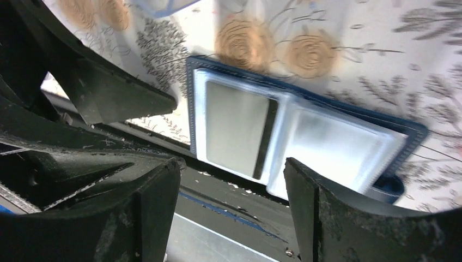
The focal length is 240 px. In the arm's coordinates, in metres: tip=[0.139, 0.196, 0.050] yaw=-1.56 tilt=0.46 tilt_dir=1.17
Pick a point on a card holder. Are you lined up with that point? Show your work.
Card holder: pixel (414, 131)
Going straight down, the gripper lands at: (253, 128)
Error right in the picture ≈ 0.097 m
Error up in the picture ≈ 0.022 m
Picture right, in the arm's axes = (cos(yaw), sin(yaw)) = (cos(-1.56), sin(-1.56)) = (0.011, -1.000)
Picture up, in the arm's axes = (-sin(yaw), cos(yaw)) = (1.000, 0.011)
Move = error right × picture right + error up × picture up = 0.097 × (0.011, -1.000) + 0.022 × (1.000, 0.011) = (0.023, -0.097) m
New position = tip + move = (0.139, 0.196) + (0.023, -0.097) = (0.162, 0.099) m
Distance to move = √(0.023² + (-0.097)²) = 0.100 m
Lined up (within 0.02 m)? 0.100 ≥ 0.02, so no
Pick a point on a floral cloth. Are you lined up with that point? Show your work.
Floral cloth: pixel (369, 52)
Going straight down, the gripper lands at: (253, 128)
Error right in the picture ≈ 0.059 m
Error up in the picture ≈ 0.063 m
Picture right, in the arm's axes = (cos(yaw), sin(yaw)) = (cos(-1.56), sin(-1.56)) = (0.011, -1.000)
Picture up, in the arm's axes = (-sin(yaw), cos(yaw)) = (1.000, 0.011)
Move = error right × picture right + error up × picture up = 0.059 × (0.011, -1.000) + 0.063 × (1.000, 0.011) = (0.064, -0.058) m
New position = tip + move = (0.139, 0.196) + (0.064, -0.058) = (0.203, 0.138) m
Distance to move = √(0.064² + (-0.058)²) = 0.086 m
Lined up (within 0.02 m)? 0.086 ≥ 0.02, so no
